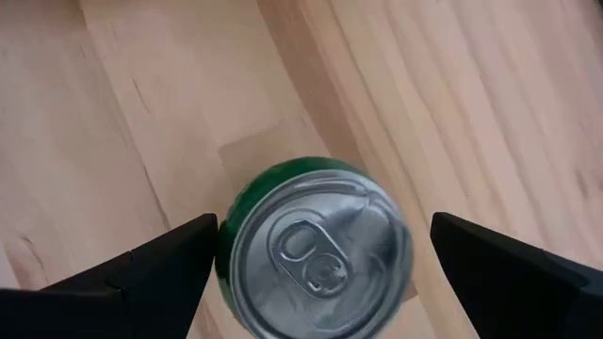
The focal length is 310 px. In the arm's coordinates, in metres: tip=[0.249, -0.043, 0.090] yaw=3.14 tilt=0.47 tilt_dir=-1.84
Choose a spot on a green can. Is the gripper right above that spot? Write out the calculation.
Green can: at (315, 255)
Where the gripper would land: (328, 223)
Offset right in the image ≈ -0.008 m
Offset up in the image ≈ -0.008 m
Image right, in the arm's axes = (cos(yaw), sin(yaw)) = (cos(3.14), sin(3.14)) = (-1.000, 0.002)
Image up, in the arm's axes = (-sin(yaw), cos(yaw)) = (-0.002, -1.000)
Move = offset right × image right + offset up × image up = -0.008 × (-1.000, 0.002) + (-0.008) × (-0.002, -1.000) = (0.008, 0.008) m
Target = tip + move = (0.249, -0.043) + (0.008, 0.008) = (0.257, -0.035) m
Distance to move = √(0.008² + 0.008²) = 0.011 m
Lined up (within 0.02 m)? 0.011 < 0.02, so yes
